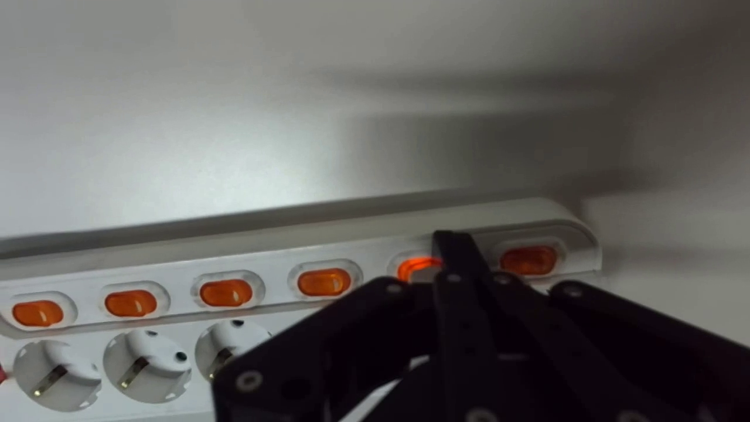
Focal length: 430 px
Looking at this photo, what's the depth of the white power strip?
Roughly 21.1 centimeters.
